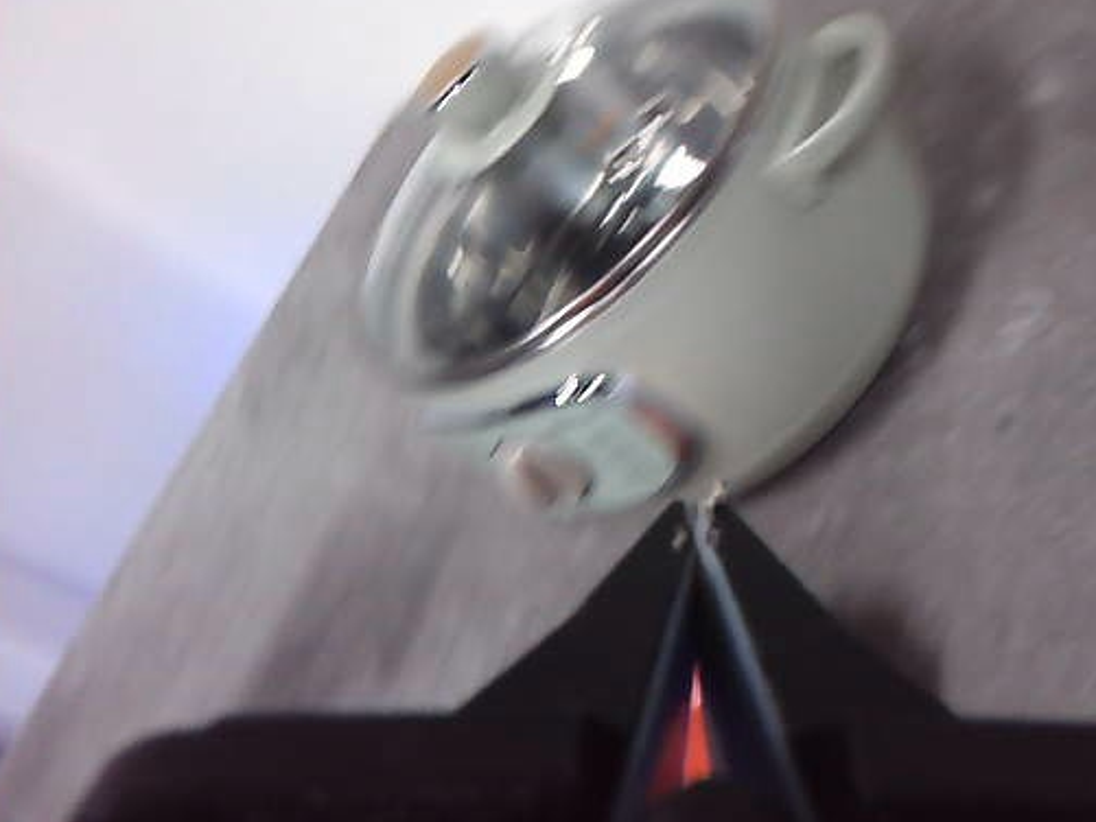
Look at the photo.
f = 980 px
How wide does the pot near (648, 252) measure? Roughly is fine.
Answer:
26 cm
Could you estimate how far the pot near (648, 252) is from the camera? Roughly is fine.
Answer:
34 cm
